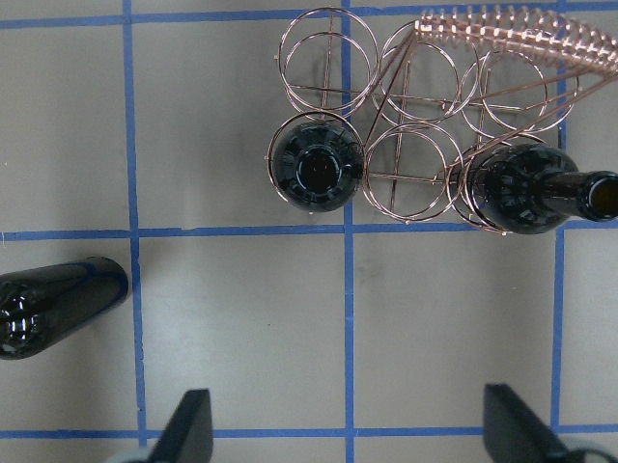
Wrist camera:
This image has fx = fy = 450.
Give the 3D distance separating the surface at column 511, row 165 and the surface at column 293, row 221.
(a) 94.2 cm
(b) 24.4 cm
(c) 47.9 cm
(b)
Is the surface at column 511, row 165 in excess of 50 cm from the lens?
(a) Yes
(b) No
(b)
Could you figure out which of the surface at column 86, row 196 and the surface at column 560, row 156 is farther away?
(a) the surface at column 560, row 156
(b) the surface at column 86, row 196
(b)
